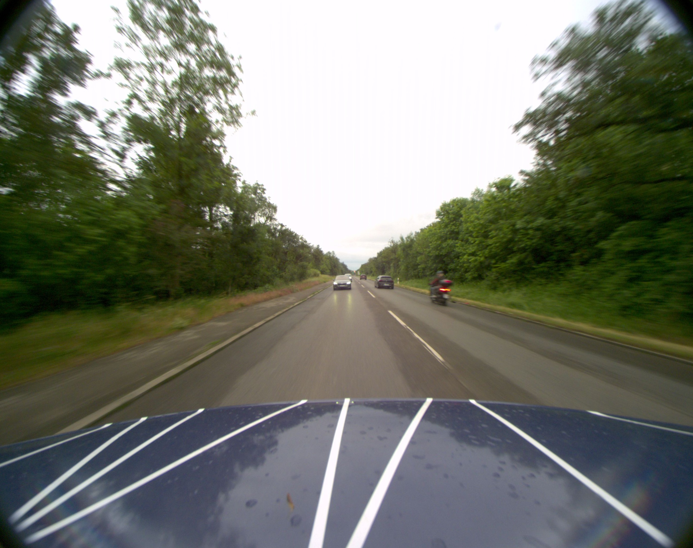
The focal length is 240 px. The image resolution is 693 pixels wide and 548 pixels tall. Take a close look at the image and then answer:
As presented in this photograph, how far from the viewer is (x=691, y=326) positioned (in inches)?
247

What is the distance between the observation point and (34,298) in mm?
6377

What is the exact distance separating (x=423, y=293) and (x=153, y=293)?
56.9 feet

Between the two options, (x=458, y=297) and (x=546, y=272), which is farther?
(x=546, y=272)

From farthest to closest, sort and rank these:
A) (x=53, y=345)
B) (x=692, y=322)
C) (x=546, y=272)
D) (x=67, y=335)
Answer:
(x=546, y=272) > (x=692, y=322) > (x=67, y=335) > (x=53, y=345)

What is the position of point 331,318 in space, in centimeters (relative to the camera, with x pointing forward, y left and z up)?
(907, 60, -155)

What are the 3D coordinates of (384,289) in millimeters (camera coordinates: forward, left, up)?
(24548, -3732, -1306)

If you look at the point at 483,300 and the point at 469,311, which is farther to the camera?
the point at 483,300

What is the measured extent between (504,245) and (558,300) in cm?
507

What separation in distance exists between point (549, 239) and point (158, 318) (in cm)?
1795

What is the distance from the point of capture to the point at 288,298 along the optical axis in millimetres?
15800

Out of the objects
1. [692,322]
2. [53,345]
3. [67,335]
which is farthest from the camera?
[692,322]

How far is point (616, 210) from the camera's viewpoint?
377 inches

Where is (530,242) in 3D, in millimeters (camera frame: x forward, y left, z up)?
(13442, -10060, 1867)

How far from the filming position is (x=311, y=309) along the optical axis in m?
11.6

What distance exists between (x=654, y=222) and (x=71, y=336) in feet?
56.8

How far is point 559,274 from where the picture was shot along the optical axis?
12.9 metres

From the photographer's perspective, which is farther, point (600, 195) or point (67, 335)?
point (600, 195)

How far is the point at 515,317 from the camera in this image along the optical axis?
29.1ft

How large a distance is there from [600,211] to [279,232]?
30534 mm

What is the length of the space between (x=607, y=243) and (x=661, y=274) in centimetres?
273

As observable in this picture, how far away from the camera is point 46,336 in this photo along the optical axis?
4.68m

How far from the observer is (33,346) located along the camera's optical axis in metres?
4.15
